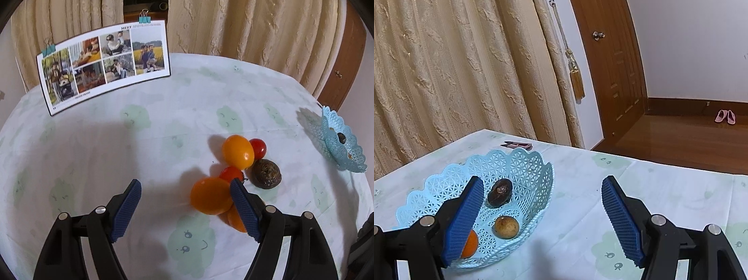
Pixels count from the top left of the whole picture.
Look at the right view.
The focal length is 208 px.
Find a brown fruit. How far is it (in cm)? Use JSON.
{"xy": [505, 227], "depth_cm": 20.1}
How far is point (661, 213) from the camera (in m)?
0.175
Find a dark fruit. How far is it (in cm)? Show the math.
Location: (500, 191)
Opposite edges: (491, 188), (510, 199)
Span in pixels = sqrt((510 - 491)^2 + (199 - 188)^2) = 22 px
Actual span: about 2.9 cm
Distance from the camera = focal length * actual span / span in pixels = 208 * 2.9 / 22 = 27.4 cm
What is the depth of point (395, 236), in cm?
6.2
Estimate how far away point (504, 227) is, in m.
0.201
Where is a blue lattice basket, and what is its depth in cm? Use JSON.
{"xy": [530, 175], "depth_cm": 27.4}
